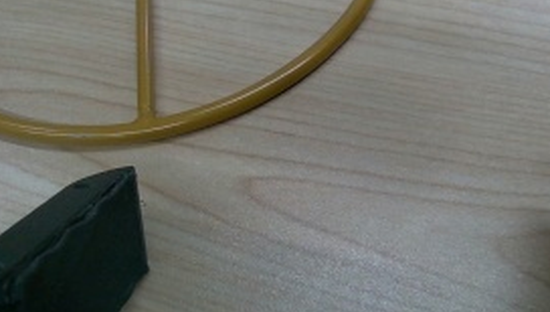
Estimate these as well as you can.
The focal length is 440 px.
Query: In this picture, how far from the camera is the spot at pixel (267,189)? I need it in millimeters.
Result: Around 103 mm
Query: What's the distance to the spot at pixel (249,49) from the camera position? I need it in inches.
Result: Around 4.7 in
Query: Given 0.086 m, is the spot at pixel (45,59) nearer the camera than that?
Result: Nope
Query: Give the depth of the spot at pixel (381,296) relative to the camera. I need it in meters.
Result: Around 0.090 m
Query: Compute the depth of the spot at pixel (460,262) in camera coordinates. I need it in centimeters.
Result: Around 9.1 cm
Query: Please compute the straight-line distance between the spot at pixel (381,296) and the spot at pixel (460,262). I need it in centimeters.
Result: Around 1.9 cm
